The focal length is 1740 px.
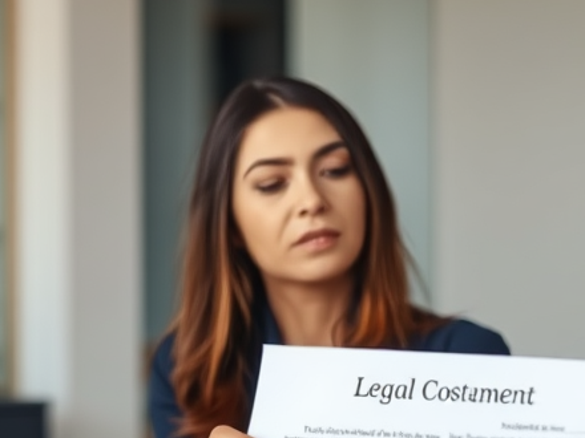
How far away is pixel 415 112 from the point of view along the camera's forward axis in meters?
5.03

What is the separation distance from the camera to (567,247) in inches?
176

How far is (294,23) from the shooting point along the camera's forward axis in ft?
18.1

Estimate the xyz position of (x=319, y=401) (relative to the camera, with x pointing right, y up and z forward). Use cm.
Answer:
(2, -14, 131)

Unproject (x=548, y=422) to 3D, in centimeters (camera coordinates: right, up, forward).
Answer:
(18, -14, 120)

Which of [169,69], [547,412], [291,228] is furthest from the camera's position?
[169,69]

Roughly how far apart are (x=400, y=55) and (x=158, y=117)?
1.92m

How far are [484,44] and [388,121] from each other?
18.5 inches

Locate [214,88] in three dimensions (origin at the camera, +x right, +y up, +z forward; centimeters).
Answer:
(-33, 55, 746)

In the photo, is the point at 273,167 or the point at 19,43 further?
the point at 19,43

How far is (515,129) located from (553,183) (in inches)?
8.3

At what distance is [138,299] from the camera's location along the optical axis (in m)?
4.45

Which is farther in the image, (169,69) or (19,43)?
(169,69)

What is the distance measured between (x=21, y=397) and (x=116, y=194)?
596 mm

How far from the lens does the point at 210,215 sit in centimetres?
269

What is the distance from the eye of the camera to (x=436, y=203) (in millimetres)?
4890

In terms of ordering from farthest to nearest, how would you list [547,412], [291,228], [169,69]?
[169,69] > [291,228] > [547,412]

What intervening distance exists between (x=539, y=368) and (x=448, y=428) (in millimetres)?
81

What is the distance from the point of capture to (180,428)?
8.09ft

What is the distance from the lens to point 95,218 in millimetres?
4381

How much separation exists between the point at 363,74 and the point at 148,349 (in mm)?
1754

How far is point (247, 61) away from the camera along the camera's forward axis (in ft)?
25.3

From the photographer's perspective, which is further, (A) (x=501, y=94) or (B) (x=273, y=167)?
(A) (x=501, y=94)
